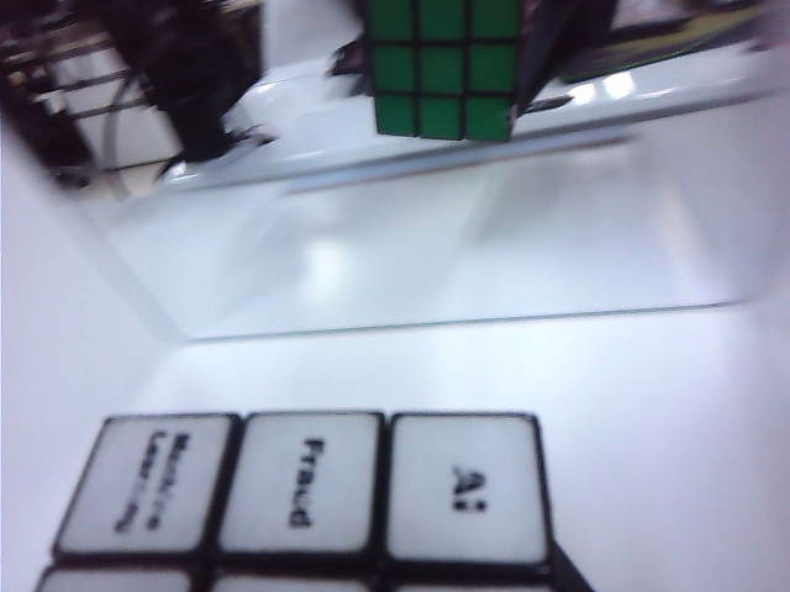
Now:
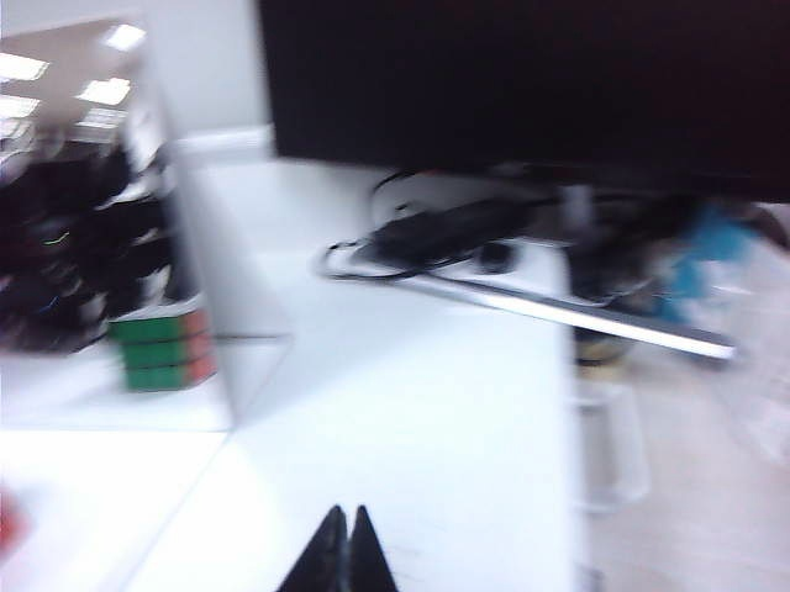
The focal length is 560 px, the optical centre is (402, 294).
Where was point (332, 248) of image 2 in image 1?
out of view
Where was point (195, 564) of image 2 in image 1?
out of view
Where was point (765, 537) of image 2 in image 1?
out of view
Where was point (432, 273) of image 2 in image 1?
out of view
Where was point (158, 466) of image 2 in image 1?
[639, 399]
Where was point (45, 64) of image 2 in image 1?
out of view
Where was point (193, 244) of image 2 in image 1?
out of view
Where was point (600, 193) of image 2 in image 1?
out of view
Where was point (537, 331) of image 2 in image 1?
out of view
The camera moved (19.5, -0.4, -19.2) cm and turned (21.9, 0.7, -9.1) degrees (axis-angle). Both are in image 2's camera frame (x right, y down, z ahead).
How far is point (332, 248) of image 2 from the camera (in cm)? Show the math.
Match in image 1: out of view, so can't triangulate
Estimated depth ~ 57.9 cm
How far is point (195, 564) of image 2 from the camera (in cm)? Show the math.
Match in image 1: out of view, so can't triangulate
Estimated depth ~ 26.2 cm
